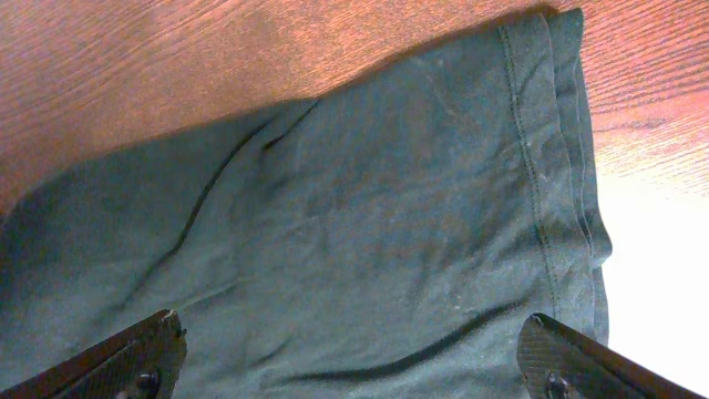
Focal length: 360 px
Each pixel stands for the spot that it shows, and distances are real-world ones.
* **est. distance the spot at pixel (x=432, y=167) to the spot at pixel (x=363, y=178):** 45 millimetres
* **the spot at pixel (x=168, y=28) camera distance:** 250 millimetres
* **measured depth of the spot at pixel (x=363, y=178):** 238 millimetres
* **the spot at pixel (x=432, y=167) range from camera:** 231 millimetres
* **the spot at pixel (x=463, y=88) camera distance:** 223 millimetres
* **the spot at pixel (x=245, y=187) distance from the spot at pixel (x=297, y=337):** 112 millimetres
